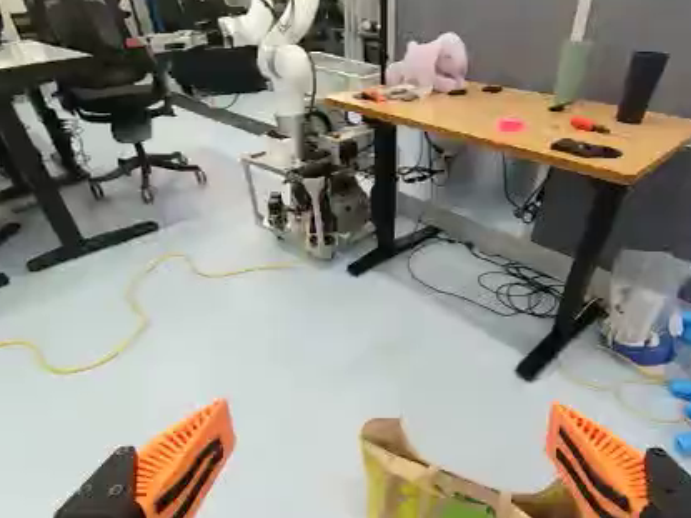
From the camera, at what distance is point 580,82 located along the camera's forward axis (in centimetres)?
130.8

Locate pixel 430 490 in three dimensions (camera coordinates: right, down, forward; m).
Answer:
(0.163, 0.449, 0.702)

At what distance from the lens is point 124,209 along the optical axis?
2.574m

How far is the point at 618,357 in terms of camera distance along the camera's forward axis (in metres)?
1.257

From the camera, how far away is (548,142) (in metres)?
1.005

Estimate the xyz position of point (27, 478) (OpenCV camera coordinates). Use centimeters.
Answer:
(-85.9, 59.3, 106.4)

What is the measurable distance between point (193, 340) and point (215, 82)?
13.285 ft

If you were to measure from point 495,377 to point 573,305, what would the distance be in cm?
35.0

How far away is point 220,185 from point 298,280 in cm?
128.2

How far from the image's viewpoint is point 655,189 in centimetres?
129.0

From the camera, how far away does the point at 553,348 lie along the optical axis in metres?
1.271

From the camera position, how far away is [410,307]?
158.8 cm

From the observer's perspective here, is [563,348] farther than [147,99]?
No

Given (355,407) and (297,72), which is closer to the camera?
(355,407)

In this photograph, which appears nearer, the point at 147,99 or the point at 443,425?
the point at 443,425

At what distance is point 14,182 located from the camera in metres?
2.908

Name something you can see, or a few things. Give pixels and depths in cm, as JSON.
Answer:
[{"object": "table", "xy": [463, 114], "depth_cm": 124.3}]

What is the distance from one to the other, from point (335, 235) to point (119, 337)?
0.944 meters
